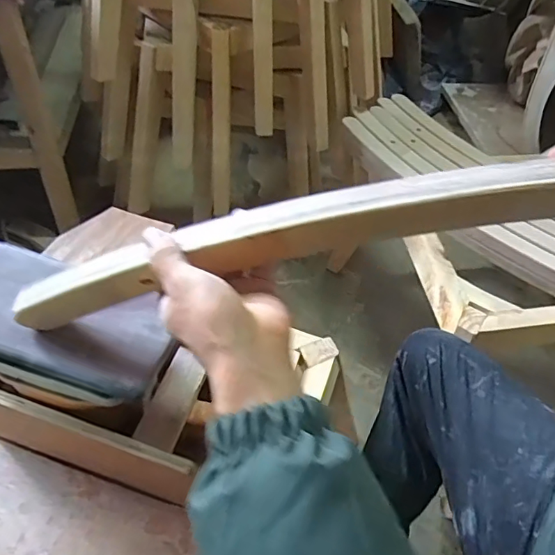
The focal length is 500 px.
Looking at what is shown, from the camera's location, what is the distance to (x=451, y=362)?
2.076ft

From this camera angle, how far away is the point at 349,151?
1.035 m

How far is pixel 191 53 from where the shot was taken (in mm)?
1000

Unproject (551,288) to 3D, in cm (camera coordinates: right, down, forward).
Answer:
(45.4, 1.9, 80.1)

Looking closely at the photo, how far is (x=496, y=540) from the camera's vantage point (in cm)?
49.9

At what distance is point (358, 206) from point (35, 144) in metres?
1.024

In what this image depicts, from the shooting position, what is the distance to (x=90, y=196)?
5.220 feet

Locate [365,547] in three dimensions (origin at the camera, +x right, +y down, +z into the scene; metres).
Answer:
(0.044, 0.131, 0.256)

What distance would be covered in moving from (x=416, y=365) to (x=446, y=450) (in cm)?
10.9

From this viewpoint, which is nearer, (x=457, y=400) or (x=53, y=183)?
(x=457, y=400)

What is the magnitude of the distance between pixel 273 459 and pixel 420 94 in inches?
76.25

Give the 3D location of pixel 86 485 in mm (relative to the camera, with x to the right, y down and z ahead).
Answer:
(-203, 221, 582)

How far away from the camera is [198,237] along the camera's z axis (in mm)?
378

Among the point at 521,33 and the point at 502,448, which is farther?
the point at 521,33

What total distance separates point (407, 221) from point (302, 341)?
1.367ft

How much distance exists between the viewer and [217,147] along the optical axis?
1.076 metres

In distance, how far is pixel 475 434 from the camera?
0.566 m

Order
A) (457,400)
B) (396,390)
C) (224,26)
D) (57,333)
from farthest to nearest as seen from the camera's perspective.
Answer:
1. (224,26)
2. (396,390)
3. (457,400)
4. (57,333)

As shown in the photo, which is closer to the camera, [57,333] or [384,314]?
[57,333]

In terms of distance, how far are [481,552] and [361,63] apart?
93.5 centimetres

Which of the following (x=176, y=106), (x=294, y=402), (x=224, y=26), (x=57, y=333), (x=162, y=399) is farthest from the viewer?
(x=176, y=106)

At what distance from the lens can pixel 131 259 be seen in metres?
0.400

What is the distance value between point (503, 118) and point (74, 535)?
175.1cm
